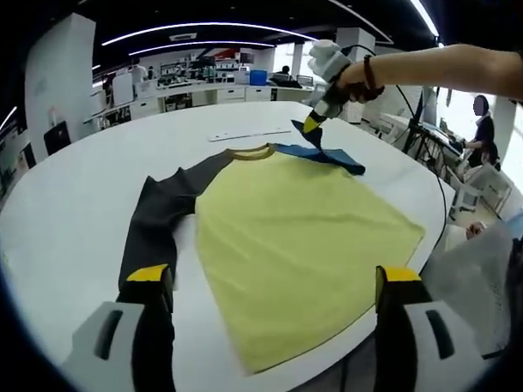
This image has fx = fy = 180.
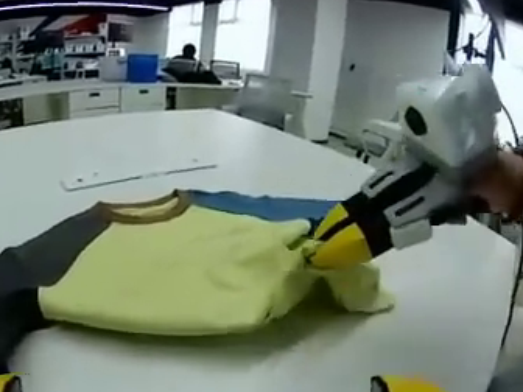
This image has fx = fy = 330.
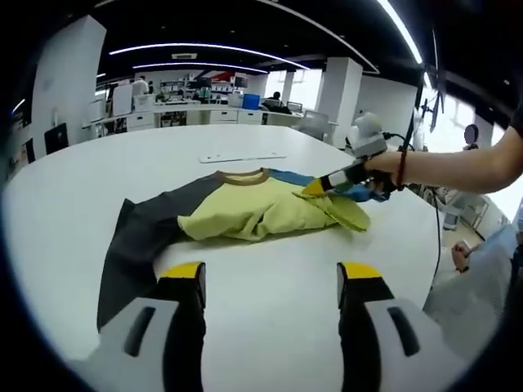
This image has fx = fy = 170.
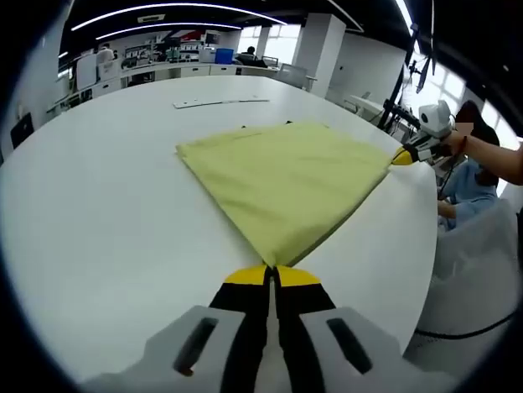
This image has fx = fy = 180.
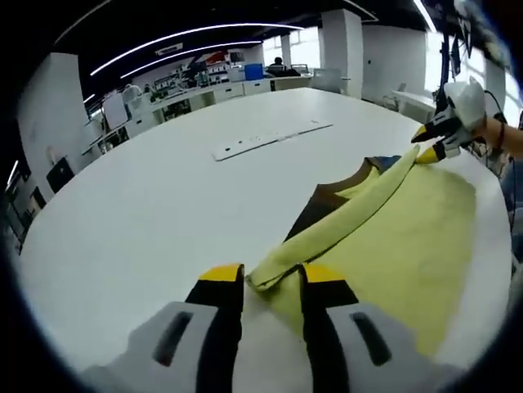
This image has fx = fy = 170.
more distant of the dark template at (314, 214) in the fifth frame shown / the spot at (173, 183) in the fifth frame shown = the spot at (173, 183) in the fifth frame shown
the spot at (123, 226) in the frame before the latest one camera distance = 126 mm
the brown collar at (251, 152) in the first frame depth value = 457 mm
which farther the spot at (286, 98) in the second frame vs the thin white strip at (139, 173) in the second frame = the spot at (286, 98) in the second frame
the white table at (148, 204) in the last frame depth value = 220 mm
